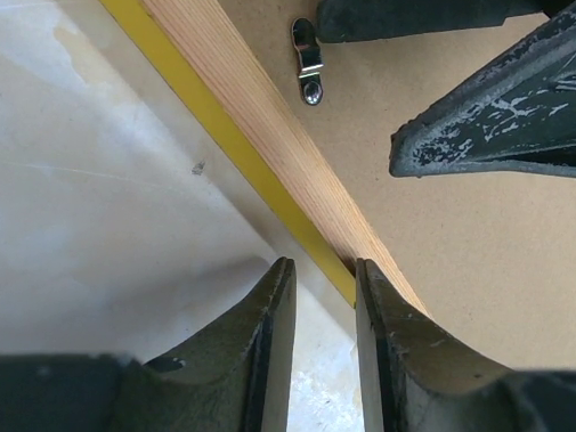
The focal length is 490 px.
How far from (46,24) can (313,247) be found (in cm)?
9.2

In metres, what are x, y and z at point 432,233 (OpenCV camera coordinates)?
(0.056, 0.006, 0.186)

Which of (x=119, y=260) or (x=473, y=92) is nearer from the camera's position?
(x=473, y=92)

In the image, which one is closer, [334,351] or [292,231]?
[292,231]

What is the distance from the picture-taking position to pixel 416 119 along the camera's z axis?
98 millimetres

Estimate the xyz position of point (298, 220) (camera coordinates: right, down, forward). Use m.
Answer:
(0.003, 0.001, 0.148)

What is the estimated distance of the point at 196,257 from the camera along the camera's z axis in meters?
0.140

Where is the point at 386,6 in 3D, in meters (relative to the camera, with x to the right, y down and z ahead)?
(0.027, -0.058, 0.132)

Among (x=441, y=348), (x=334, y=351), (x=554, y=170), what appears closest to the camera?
(x=441, y=348)

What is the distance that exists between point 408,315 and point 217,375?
0.046 meters

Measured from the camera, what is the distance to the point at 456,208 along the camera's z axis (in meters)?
0.191

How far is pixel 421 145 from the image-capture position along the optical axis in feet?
0.320

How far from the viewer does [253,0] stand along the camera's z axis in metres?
0.129

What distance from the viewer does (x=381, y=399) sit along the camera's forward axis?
0.083m

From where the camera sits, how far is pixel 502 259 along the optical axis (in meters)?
0.217

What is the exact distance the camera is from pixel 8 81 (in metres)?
0.107

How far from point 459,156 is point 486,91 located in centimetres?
1.7

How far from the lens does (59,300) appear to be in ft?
0.398

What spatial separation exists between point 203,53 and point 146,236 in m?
0.049

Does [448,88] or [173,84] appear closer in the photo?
[173,84]

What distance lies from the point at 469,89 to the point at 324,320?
0.337 feet

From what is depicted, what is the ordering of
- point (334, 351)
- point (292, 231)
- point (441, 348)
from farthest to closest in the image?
1. point (334, 351)
2. point (292, 231)
3. point (441, 348)

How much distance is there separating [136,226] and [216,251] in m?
0.024
